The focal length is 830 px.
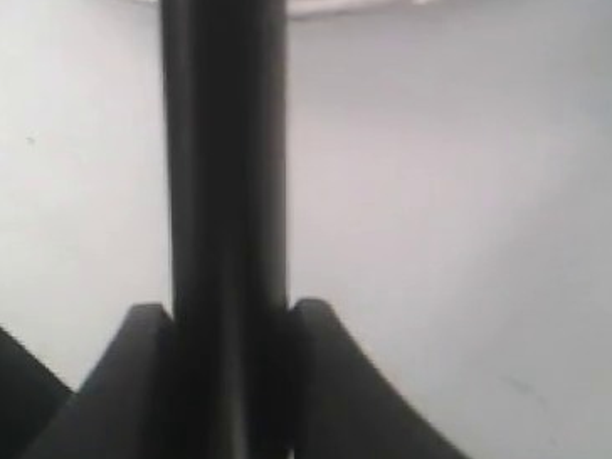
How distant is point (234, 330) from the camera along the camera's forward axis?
0.10 m

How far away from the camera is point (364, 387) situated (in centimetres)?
9.1

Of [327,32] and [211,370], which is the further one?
[327,32]

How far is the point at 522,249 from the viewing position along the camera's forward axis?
0.19 meters

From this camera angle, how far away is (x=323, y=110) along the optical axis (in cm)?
19.2

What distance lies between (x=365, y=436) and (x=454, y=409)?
5.09 inches

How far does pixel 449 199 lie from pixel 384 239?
0.059ft

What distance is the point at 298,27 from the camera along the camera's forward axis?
18.5cm

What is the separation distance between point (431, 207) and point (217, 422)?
0.10 meters

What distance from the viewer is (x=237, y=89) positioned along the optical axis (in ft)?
0.31

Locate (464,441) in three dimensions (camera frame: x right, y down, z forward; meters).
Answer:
(0.037, 0.050, 0.208)

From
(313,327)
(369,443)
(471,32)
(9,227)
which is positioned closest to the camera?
(369,443)

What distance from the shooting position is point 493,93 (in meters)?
0.18

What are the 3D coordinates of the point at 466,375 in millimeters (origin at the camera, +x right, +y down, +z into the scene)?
(37, 34, 203)

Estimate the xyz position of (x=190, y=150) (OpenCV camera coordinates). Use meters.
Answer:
(-0.013, -0.009, 0.096)

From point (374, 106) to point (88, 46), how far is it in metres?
0.07

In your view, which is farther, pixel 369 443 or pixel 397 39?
pixel 397 39

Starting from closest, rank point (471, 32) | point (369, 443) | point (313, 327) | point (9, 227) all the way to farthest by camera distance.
point (369, 443)
point (313, 327)
point (471, 32)
point (9, 227)

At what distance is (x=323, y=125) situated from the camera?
0.19 m

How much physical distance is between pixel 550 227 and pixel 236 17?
0.12 meters

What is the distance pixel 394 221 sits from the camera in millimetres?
196

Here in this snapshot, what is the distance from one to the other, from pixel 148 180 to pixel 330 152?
49 millimetres

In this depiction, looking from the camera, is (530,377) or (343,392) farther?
(530,377)
